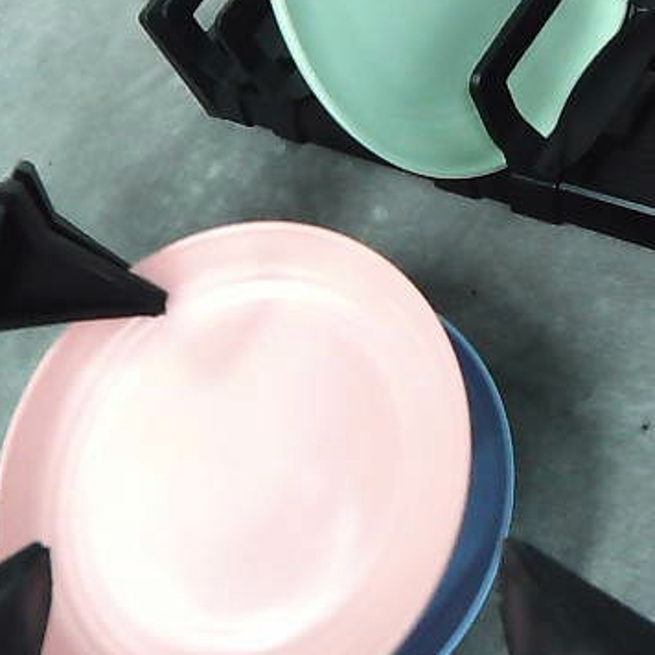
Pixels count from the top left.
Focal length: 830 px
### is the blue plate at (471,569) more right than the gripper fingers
Yes.

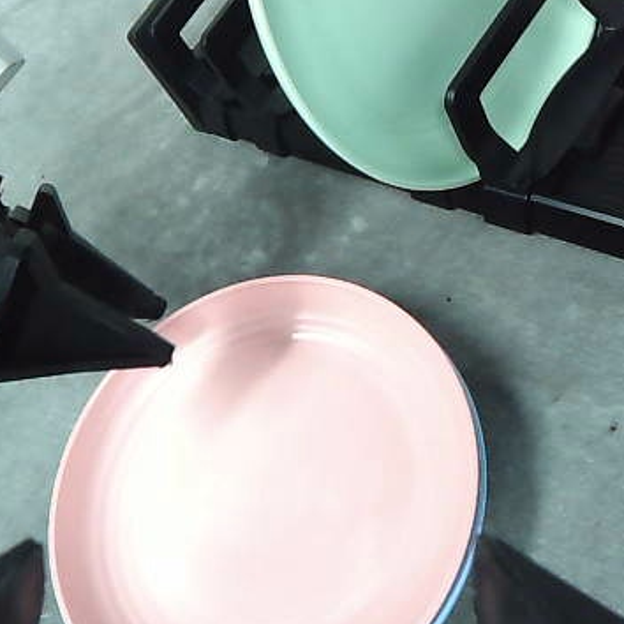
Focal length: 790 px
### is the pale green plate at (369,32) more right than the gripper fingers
Yes.

